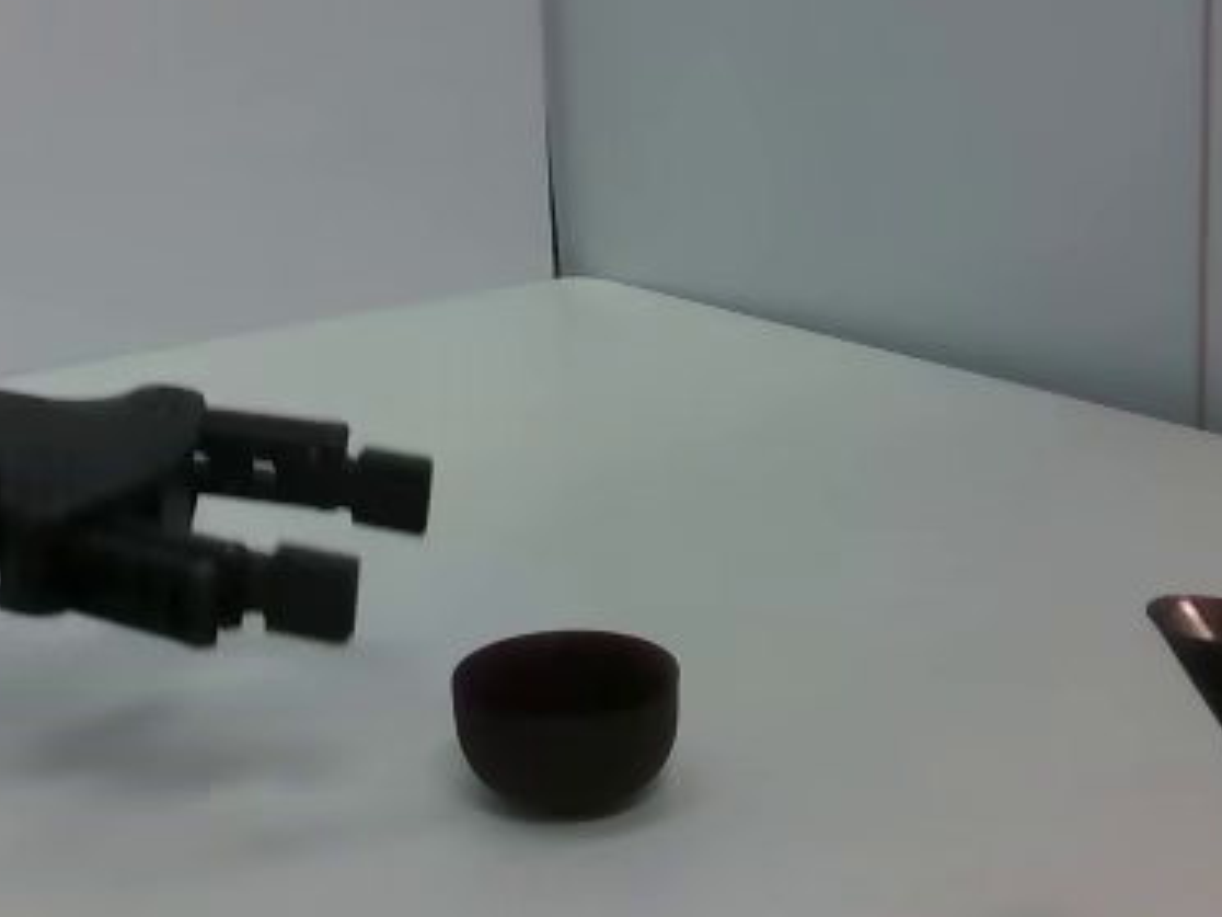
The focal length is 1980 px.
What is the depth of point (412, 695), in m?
0.508
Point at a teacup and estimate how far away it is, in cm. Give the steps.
Pixel: (569, 718)
Edge pixels: (454, 726), (675, 726)
Size in the image = 675 − 454 = 221 px
Real size ≈ 4.8 cm
Depth = focal length × real size / size in the image = 1980 × 4.8 / 221 = 43.0 cm
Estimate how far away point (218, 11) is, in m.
0.880
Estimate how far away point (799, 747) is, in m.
0.466
